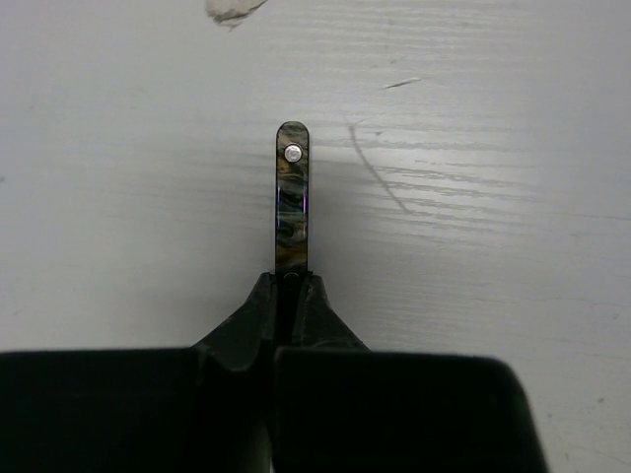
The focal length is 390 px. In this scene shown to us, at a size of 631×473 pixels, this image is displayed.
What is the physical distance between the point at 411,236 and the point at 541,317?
0.059 metres

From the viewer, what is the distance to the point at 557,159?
0.454ft

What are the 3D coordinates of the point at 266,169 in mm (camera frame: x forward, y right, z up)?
(146, -16, 27)

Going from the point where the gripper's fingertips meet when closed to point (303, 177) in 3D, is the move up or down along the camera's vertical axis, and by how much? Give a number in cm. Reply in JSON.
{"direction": "up", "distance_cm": 3.9}

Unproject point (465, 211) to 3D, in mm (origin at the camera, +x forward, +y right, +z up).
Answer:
(143, 58, 11)

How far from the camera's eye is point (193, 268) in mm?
153

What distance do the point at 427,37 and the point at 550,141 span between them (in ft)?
0.190

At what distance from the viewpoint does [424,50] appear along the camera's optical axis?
0.137 meters

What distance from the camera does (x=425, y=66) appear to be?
138 millimetres

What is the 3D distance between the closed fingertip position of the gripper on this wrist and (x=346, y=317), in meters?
0.024

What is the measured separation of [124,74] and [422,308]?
144 mm

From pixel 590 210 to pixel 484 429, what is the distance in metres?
0.144

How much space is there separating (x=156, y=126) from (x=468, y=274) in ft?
0.431

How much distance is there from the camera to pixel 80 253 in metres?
0.155

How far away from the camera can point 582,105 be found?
0.446 feet

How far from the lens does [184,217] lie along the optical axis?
5.92 inches

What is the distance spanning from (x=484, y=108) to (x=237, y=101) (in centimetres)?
9.0

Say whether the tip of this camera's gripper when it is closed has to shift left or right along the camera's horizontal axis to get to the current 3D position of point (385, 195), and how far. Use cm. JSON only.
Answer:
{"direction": "right", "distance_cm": 3.4}

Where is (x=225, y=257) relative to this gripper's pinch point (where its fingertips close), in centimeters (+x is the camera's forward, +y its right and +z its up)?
(0.2, -2.7, 1.0)

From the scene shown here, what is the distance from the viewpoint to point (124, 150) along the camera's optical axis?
0.488 ft

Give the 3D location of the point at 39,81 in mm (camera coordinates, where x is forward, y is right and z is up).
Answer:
(148, -104, 61)

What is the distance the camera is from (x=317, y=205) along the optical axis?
0.480 feet
